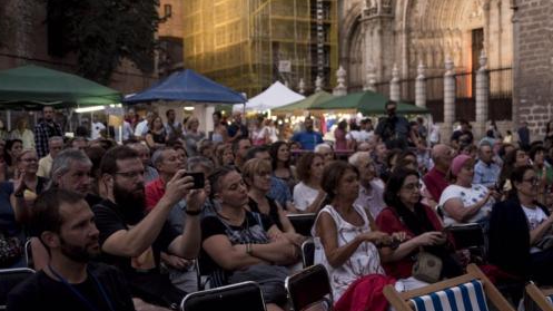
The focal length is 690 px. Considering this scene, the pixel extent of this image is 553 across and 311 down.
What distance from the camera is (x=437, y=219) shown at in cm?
573

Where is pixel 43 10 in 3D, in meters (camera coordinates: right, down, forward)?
(-8.96, -5.58, 27.09)

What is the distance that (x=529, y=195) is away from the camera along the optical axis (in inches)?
259

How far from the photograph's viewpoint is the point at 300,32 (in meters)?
38.6

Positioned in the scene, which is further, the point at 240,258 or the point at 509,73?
the point at 509,73

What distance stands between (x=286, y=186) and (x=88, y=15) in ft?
65.7

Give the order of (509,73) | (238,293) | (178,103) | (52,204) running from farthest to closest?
1. (509,73)
2. (178,103)
3. (238,293)
4. (52,204)

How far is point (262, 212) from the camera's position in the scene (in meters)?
5.79

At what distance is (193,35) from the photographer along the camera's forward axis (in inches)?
1770

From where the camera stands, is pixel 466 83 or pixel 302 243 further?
pixel 466 83

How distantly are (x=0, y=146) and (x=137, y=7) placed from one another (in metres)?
19.5

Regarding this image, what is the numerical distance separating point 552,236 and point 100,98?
8.59 m

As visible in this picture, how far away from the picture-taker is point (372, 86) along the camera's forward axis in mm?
32808

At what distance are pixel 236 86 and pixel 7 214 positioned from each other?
3406 cm

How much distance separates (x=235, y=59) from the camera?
39786 mm

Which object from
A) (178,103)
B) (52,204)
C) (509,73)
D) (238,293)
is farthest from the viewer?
(509,73)

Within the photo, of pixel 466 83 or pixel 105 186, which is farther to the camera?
pixel 466 83

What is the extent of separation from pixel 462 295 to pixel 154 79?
36.9 meters

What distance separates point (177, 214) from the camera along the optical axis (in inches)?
214

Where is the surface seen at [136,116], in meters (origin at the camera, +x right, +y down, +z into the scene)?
(-3.79, -1.05, 18.91)

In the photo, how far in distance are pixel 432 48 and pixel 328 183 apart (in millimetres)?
28672

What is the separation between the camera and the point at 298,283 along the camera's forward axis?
4.17 m

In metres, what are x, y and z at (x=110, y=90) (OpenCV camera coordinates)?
(-3.07, -1.19, 12.96)
